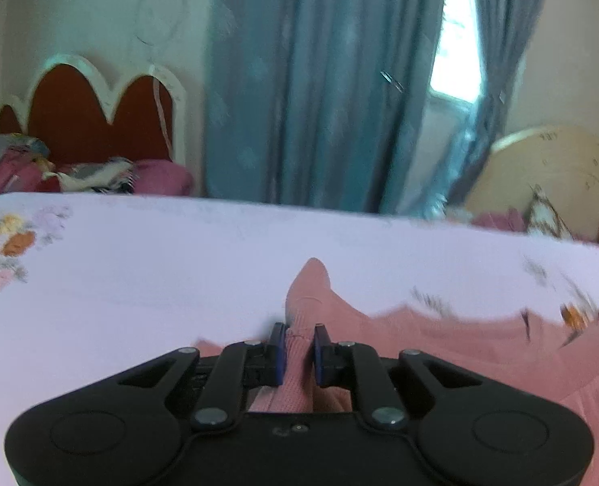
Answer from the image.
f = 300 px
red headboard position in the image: (94,114)
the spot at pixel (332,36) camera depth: 93 cm
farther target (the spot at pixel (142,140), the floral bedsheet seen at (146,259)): The spot at pixel (142,140)
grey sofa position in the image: Not visible
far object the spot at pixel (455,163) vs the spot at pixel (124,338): The spot at pixel (455,163)
